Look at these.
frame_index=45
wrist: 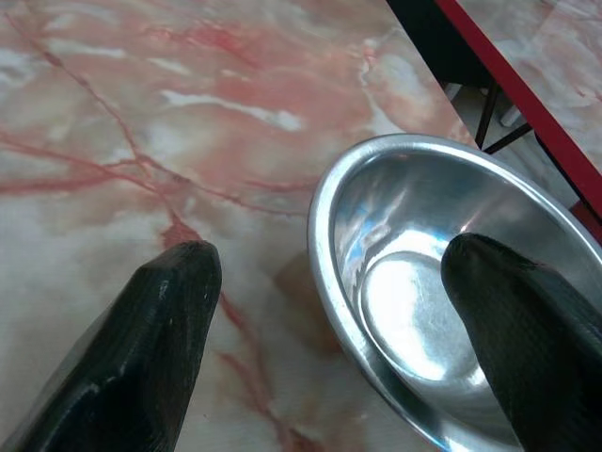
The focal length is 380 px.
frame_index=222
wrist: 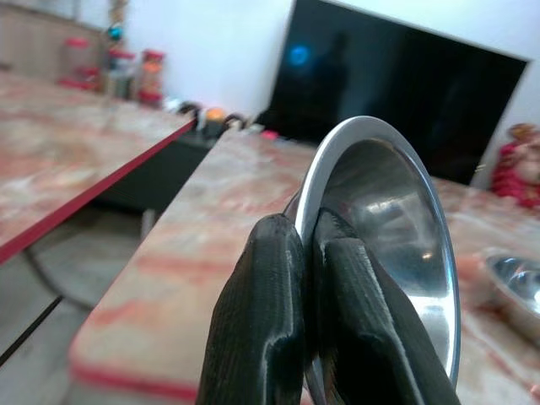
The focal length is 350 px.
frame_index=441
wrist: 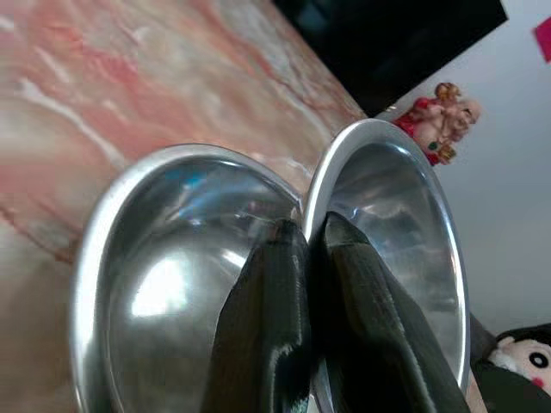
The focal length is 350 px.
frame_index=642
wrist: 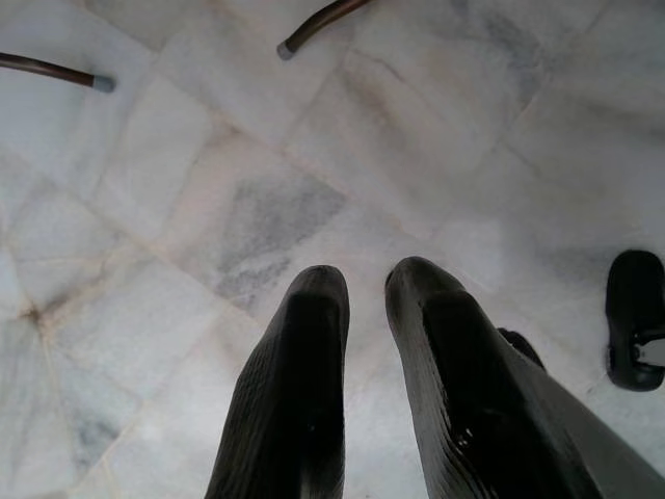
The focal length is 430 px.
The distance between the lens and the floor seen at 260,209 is 0.677 m.
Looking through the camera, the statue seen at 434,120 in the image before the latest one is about 1.466 m away.
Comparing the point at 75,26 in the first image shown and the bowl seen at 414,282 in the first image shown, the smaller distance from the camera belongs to the bowl seen at 414,282 in the first image shown.
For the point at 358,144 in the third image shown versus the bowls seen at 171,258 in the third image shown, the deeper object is the bowls seen at 171,258 in the third image shown.
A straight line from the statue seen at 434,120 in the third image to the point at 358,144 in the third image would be 1.533 m long.
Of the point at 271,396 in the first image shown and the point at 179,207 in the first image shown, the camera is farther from the point at 179,207 in the first image shown.
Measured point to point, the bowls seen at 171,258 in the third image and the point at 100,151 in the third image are 0.069 m apart.
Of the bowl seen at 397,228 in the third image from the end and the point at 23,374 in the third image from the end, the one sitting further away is the point at 23,374 in the third image from the end.
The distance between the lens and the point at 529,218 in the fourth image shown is 0.610 m.
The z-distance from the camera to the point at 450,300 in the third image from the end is 0.171 m.
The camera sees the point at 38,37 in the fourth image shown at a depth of 0.815 m.
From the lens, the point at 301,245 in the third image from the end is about 0.080 m away.
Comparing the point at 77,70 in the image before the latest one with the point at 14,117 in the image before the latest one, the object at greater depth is the point at 77,70 in the image before the latest one.
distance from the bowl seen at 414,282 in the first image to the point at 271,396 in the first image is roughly 0.076 m
